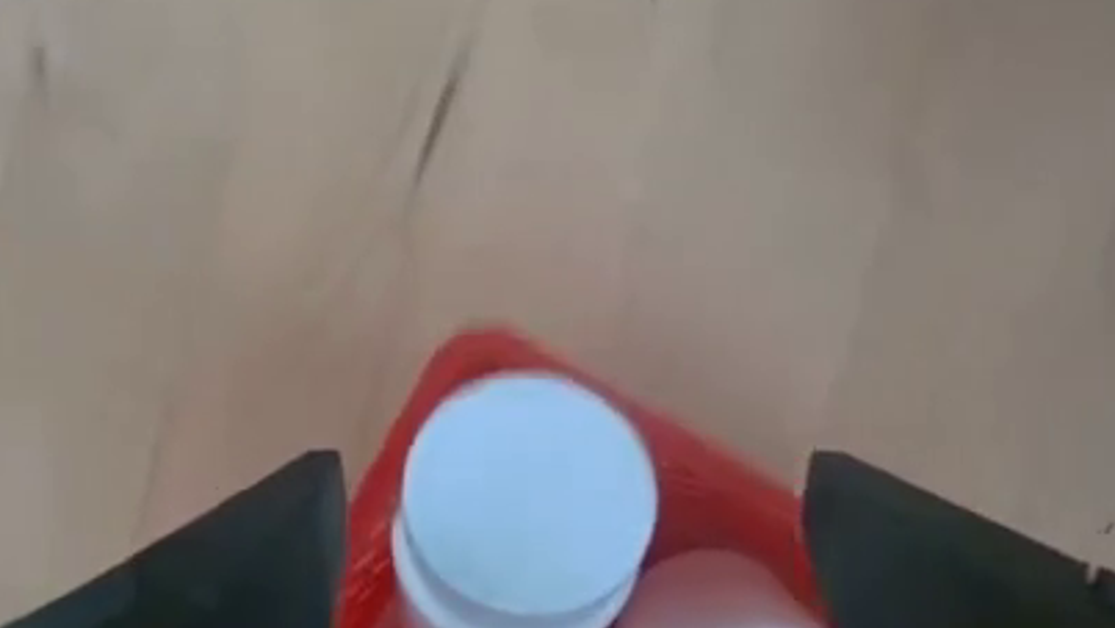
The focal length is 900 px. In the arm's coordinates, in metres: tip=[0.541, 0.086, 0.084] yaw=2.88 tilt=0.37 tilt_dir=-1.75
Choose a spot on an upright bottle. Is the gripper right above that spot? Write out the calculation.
Upright bottle: pixel (518, 527)
Going straight down, the gripper lands at: (563, 508)
Gap right in the picture ≈ -0.006 m
Gap up in the picture ≈ -0.003 m
Picture right, in the arm's axes = (cos(yaw), sin(yaw)) = (cos(2.88), sin(2.88)) = (-0.966, 0.259)
Picture up, in the arm's axes = (-sin(yaw), cos(yaw)) = (-0.259, -0.966)
Move = gap right × picture right + gap up × picture up = -0.006 × (-0.966, 0.259) + (-0.003) × (-0.259, -0.966) = (0.007, 0.001) m
Target = tip + move = (0.541, 0.086) + (0.007, 0.001) = (0.548, 0.087) m
Length of the move = √(0.007² + 0.001²) = 0.007 m
Lined up (within 0.02 m)? 0.007 < 0.02, so yes
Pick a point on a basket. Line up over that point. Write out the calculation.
Basket: pixel (369, 527)
Going straight down, the gripper lands at: (563, 508)
Gap right in the picture ≈ -0.038 m
Gap up in the picture ≈ -0.015 m
Picture right, in the arm's axes = (cos(yaw), sin(yaw)) = (cos(2.88), sin(2.88)) = (-0.966, 0.259)
Picture up, in the arm's axes = (-sin(yaw), cos(yaw)) = (-0.259, -0.966)
Move = gap right × picture right + gap up × picture up = -0.038 × (-0.966, 0.259) + (-0.015) × (-0.259, -0.966) = (0.041, 0.005) m
Target = tip + move = (0.541, 0.086) + (0.041, 0.005) = (0.582, 0.091) m
Length of the move = √(0.041² + 0.005²) = 0.041 m
Lined up to begin with (within 0.02 m)? 0.041 ≥ 0.02, so no
